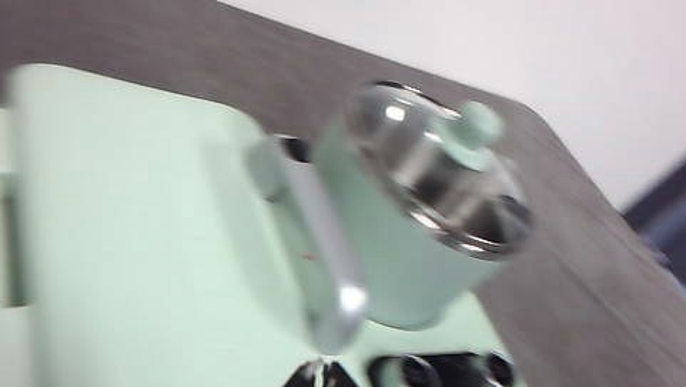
Operator: Along its longest axis, how long is the lid? No need to be exact.
Robot: 0.15 m
